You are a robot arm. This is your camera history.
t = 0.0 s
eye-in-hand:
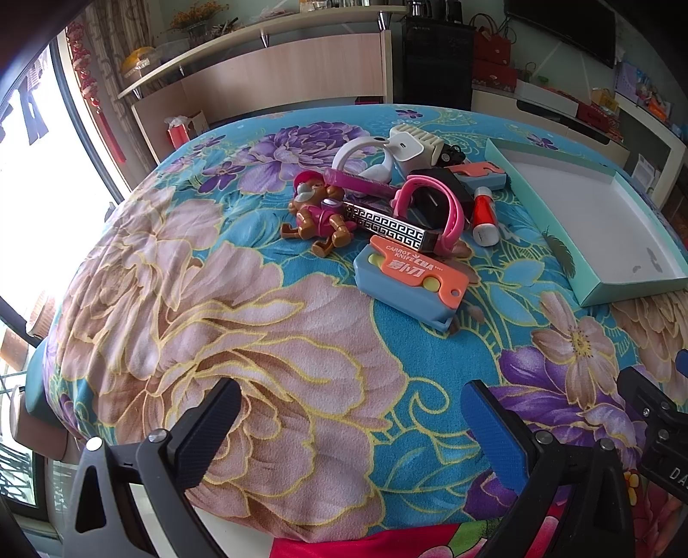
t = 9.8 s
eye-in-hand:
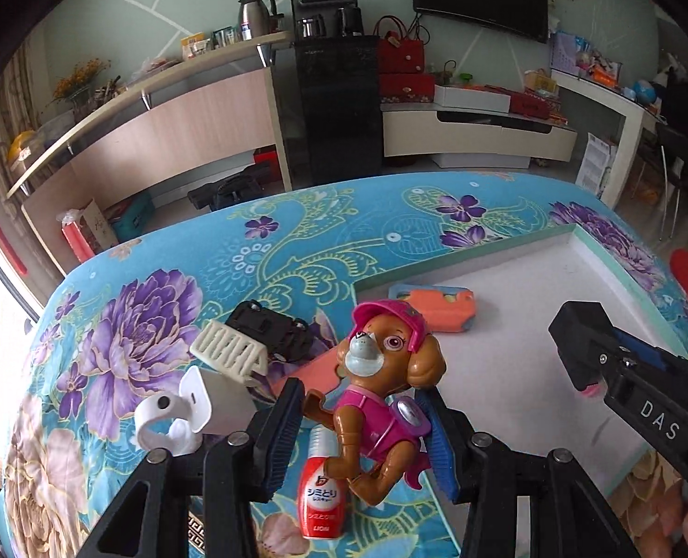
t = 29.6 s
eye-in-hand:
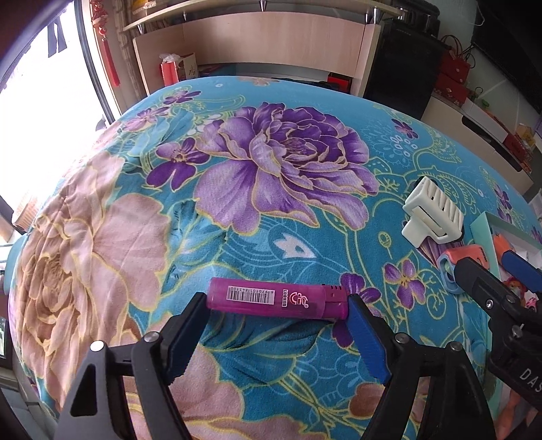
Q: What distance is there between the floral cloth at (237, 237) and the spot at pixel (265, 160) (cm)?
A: roughly 8.4 centimetres
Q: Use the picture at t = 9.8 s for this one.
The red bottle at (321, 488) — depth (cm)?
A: roughly 12.9 centimetres
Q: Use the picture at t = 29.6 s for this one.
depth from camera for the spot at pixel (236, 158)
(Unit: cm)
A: roughly 18.9 centimetres
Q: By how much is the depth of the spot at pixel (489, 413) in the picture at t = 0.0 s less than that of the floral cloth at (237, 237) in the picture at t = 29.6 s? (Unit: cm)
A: 6.7 centimetres
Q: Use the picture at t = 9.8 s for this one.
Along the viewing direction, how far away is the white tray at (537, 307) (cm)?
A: roughly 21.8 centimetres
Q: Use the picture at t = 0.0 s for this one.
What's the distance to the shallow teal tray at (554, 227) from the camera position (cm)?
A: roughly 16.2 centimetres
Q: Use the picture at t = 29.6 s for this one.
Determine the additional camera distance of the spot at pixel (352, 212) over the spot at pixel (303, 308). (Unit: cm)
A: roughly 5.8 centimetres
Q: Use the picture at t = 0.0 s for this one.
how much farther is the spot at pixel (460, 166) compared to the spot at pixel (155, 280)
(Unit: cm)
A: roughly 3.1 centimetres
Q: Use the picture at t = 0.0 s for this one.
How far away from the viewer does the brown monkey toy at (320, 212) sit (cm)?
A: roughly 18.4 centimetres
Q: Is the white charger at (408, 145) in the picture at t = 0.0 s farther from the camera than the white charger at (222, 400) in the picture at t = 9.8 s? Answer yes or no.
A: yes
